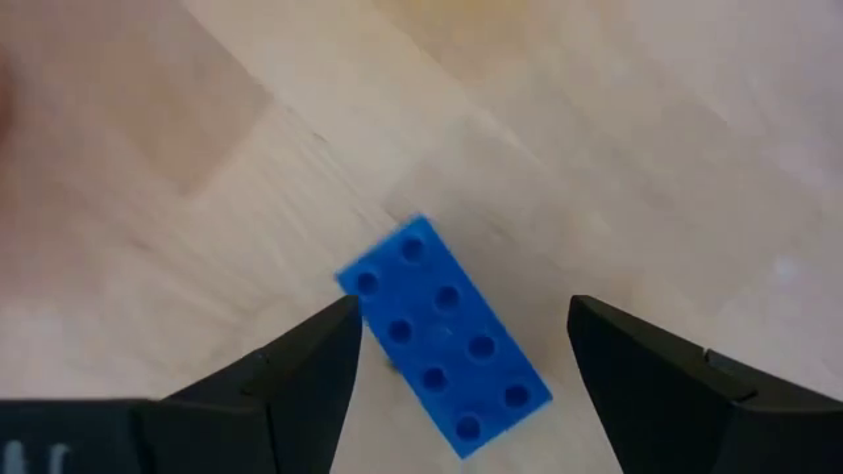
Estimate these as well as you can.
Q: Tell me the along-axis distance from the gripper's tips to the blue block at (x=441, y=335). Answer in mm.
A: 5
